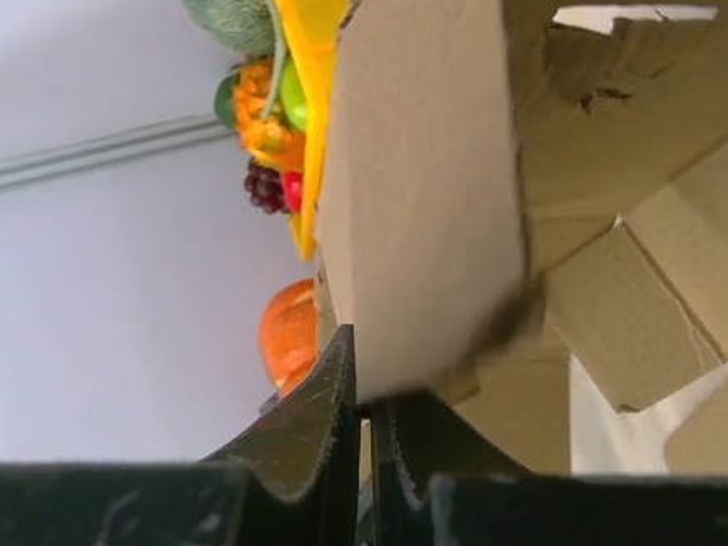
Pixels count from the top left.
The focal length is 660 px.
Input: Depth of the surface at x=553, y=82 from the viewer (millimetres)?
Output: 134 mm
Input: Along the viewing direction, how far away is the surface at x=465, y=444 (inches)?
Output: 3.3 in
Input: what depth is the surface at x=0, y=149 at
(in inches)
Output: 31.9 in
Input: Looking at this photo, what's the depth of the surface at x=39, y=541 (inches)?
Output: 1.3 in
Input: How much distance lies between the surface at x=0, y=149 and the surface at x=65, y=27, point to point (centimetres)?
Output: 24.3 cm
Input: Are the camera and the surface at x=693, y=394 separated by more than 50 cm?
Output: no
